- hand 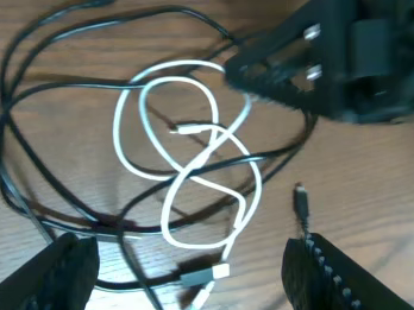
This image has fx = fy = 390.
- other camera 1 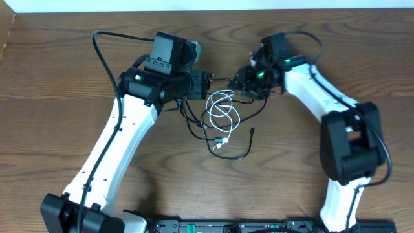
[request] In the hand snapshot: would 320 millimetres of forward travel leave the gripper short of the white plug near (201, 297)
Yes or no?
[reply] No.
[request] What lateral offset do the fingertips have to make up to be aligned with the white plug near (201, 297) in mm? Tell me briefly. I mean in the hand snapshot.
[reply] 7 millimetres to the right, more or less.
